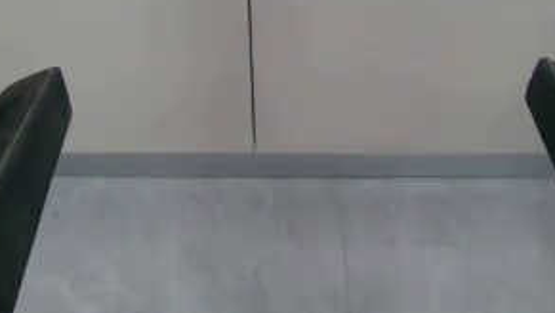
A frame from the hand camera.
nearer the camera, the surface at (281, 226) or the surface at (508, 90): The surface at (508, 90).
camera depth of the surface at (399, 312): 85 centimetres.
the surface at (166, 231) depth: 93 centimetres.
lens-to-surface at (546, 229) distance: 93 centimetres.
the surface at (195, 12) vs the surface at (433, 310) nearer: The surface at (195, 12).
